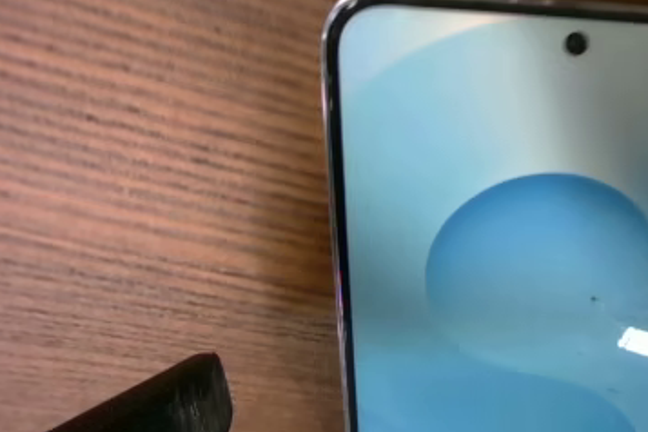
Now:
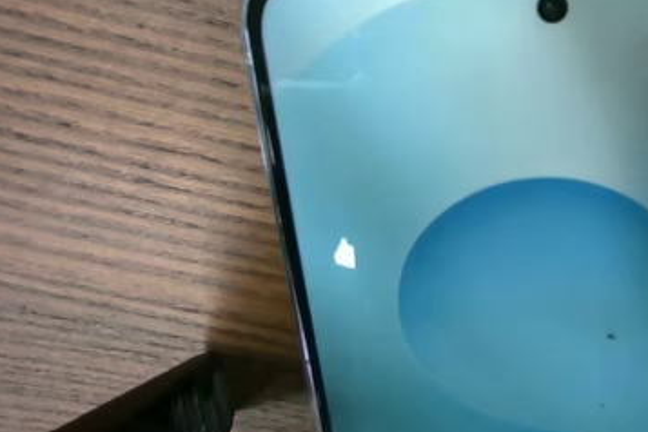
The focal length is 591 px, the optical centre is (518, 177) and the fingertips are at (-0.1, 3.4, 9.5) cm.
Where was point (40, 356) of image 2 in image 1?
[82, 313]
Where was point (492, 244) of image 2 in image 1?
[506, 223]
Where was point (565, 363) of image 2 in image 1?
[553, 320]
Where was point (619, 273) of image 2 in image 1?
[602, 248]
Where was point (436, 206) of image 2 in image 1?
[464, 194]
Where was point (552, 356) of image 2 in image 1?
[543, 314]
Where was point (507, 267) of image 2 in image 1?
[515, 242]
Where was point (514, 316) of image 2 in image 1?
[517, 282]
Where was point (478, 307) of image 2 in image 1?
[488, 274]
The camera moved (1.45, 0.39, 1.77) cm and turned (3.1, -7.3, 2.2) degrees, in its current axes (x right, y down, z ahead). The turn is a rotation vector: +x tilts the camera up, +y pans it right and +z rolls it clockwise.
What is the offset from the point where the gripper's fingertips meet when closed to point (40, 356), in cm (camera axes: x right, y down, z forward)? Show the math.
Match in image 1: (82, 313)
Lens distortion: small
Corrected for the turn = (82, 313) rotated by (-3.1, 7.3, -2.2) degrees = (189, 349)
Shift in x = 189 − 40 = 149 px
Pixels from centre = 189 − 518 = -329 px
Depth = (focal length × move right − pixels from centre × move ahead) ÷ shift = (591 × 1.45 − (-329) × 1.77) ÷ 149 = (856.95 − (-582.33)) ÷ 149 = 1439.28 ÷ 149 = 9.7 cm
Right of the camera = (x − centre x) × depth ÷ focal length = (40 − 518) × 9.7 ÷ 591 = -7.8 cm
Down from the camera = (y − centre y) × depth ÷ focal length = (356 − 177) × 9.7 ÷ 591 = 2.9 cm
Offset = (right, down, depth) − fingertips = (-7.8, 2.9, 9.7) − (-0.1, 3.4, 9.5) = (-7.7, -0.5, 0.2) cm
Between the fingers? no
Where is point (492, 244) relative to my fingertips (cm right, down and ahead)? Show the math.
Match in image 1: (506, 223)
Lens distortion: small
Corrected for the turn = (506, 223) rotated by (-3.1, 7.3, -2.2) degrees = (584, 255)
Shift in x = 584 − 492 = 92 px
Pixels from centre = 584 − 518 = 66 px
Depth = (focal length × move right − pixels from centre × move ahead) ÷ shift = (591 × 1.45 − 66 × 1.77) ÷ 92 = (856.95 − 116.82) ÷ 92 = 740.13 ÷ 92 = 8.0 cm
Right of the camera = (x − centre x) × depth ÷ focal length = (492 − 518) × 8.0 ÷ 591 = -0.4 cm
Down from the camera = (y − centre y) × depth ÷ focal length = (244 − 177) × 8.0 ÷ 591 = 0.9 cm
Offset = (right, down, depth) − fingertips = (-0.4, 0.9, 8.0) − (-0.1, 3.4, 9.5) = (-0.3, -2.5, -1.5) cm
Between the fingers? no
